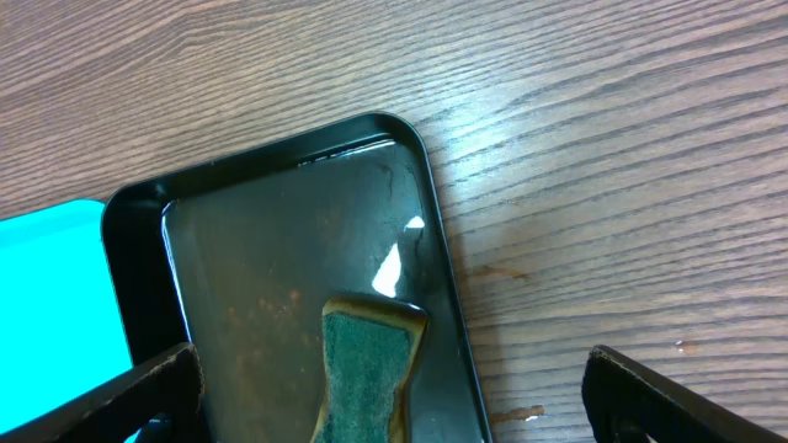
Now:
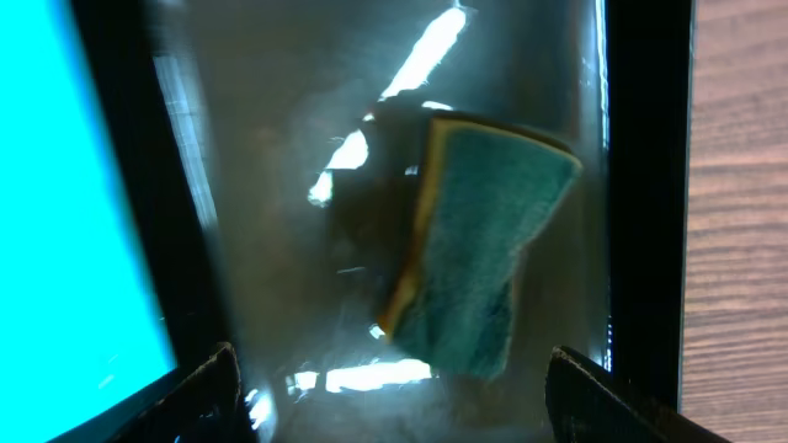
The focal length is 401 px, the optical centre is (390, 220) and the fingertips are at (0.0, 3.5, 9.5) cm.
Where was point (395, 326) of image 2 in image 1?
out of view
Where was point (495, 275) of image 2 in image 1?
[370, 413]
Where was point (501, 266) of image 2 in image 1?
[374, 406]
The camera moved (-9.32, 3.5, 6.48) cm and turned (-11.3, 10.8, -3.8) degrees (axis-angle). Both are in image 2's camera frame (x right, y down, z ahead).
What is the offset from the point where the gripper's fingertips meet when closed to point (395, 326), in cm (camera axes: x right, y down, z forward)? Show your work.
Match in image 1: out of view, so can't triangulate
Depth by eye ≈ 16.8 cm
Right of the camera = (x − centre x) × depth / focal length = (395 − 390) × 16.8 / 401 = 0.2 cm
Down from the camera = (y − centre y) × depth / focal length = (326 − 220) × 16.8 / 401 = 4.4 cm
Offset = (right, down, depth) − fingertips = (0.2, 4.4, 16.8) − (0.0, 3.5, 9.5) = (0.2, 0.9, 7.3) cm
Between the fingers? no
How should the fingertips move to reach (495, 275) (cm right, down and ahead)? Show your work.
Match in image 1: (370, 413)
Lens distortion: small
Corrected for the turn = (370, 413) rotated by (11.3, -10.8, 3.8) degrees = (287, 323)
Shift in x = 287 − 495 = -208 px
Pixels from centre = 287 − 390 = -103 px
Depth = (focal length × move right − pixels from centre × move ahead) / shift = (401 × (-9.32) − (-103) × 6.48) / (-208) = (-3737.32 − (-667.44)) / (-208) = -3069.88 / (-208) = 14.8 cm
Right of the camera = (x − centre x) × depth / focal length = (495 − 390) × 14.8 / 401 = 3.9 cm
Down from the camera = (y − centre y) × depth / focal length = (275 − 220) × 14.8 / 401 = 2.0 cm
Offset = (right, down, depth) − fingertips = (3.9, 2.0, 14.8) − (0.0, 3.5, 9.5) = (3.9, -1.5, 5.3) cm
Between the fingers? no
